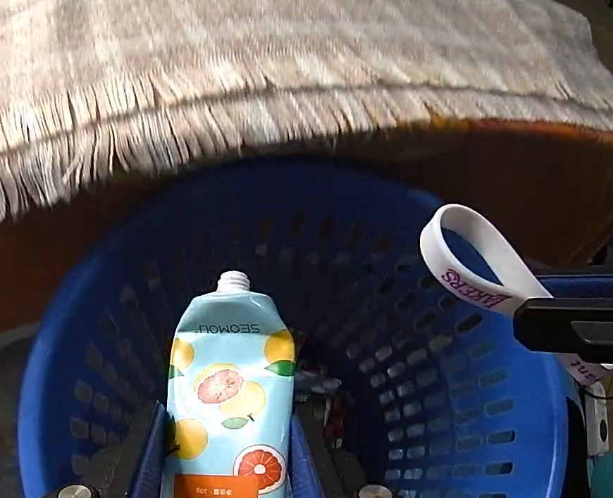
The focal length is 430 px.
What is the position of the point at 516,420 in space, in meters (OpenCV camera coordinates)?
(0.118, 0.087, 0.204)

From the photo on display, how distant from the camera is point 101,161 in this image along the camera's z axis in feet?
0.423

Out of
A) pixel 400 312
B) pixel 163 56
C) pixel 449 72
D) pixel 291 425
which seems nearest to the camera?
pixel 291 425

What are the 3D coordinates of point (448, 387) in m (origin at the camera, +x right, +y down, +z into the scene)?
(0.097, 0.087, 0.266)

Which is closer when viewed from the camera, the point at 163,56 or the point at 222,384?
the point at 222,384

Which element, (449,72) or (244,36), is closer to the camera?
(244,36)

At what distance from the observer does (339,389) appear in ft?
1.177

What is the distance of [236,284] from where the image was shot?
131 millimetres

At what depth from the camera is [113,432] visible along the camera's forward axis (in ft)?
0.718

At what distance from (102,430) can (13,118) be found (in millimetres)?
165

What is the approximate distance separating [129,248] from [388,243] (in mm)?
143

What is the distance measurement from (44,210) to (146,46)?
82mm

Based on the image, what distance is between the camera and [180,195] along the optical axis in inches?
7.02

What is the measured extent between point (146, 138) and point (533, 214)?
11.84 inches

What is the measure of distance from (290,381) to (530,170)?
22.2 cm

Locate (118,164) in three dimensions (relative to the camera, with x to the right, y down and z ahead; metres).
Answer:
(-0.060, -0.029, 0.131)

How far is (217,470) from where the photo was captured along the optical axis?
10.0 cm

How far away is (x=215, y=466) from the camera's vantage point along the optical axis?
0.100m

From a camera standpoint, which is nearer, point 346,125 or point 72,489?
point 72,489

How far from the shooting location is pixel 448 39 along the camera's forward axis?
0.736 ft

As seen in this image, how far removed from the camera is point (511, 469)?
0.639 ft

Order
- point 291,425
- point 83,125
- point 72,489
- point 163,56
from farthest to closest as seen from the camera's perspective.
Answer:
point 163,56
point 83,125
point 291,425
point 72,489

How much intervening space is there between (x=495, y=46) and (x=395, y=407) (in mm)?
274
